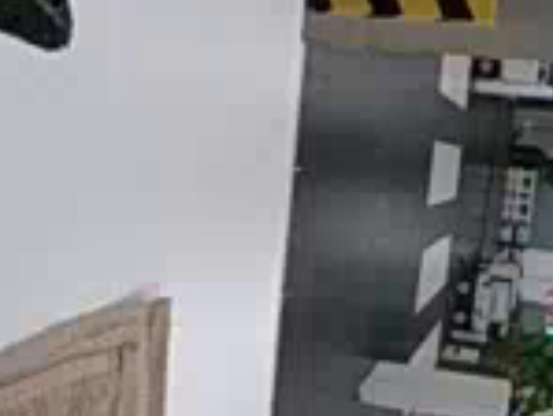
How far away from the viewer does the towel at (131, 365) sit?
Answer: roughly 0.39 m
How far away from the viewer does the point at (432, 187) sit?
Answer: roughly 6.68 m
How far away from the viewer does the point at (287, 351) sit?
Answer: roughly 3.41 m
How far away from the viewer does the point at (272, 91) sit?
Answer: roughly 0.54 m
